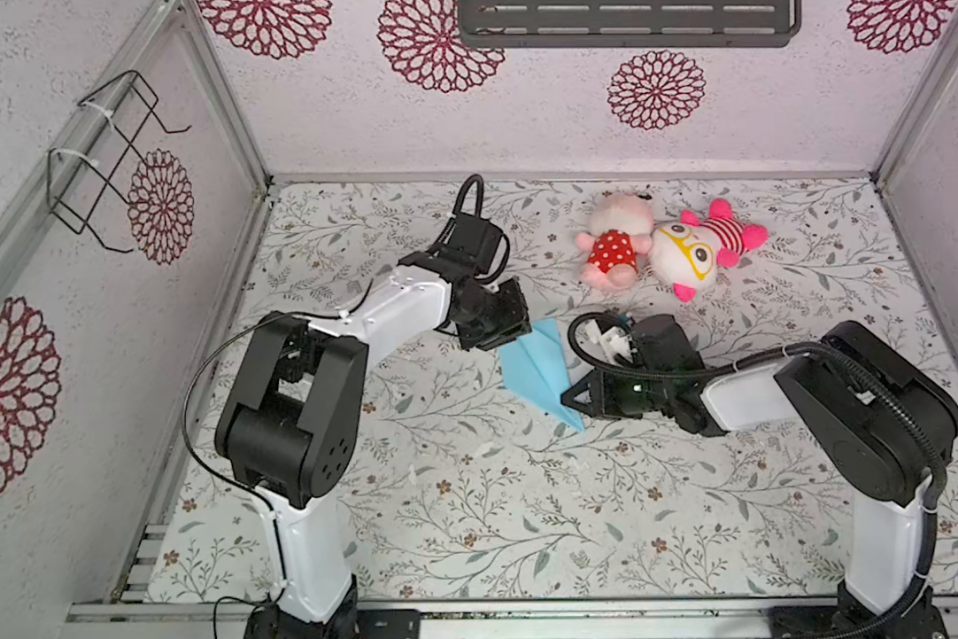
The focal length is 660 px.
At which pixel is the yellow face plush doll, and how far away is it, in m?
(686, 252), 1.026 m
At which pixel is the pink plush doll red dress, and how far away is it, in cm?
(621, 225), 108.2 cm
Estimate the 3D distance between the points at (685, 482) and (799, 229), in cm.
51.8
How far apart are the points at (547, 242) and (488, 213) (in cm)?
12.8
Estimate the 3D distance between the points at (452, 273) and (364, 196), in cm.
57.3
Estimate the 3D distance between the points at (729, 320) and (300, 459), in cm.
72.5
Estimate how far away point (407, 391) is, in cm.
96.3
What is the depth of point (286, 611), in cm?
64.3
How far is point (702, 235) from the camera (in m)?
1.058
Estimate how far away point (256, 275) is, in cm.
110.9
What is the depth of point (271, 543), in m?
0.580
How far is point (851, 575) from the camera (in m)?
0.665
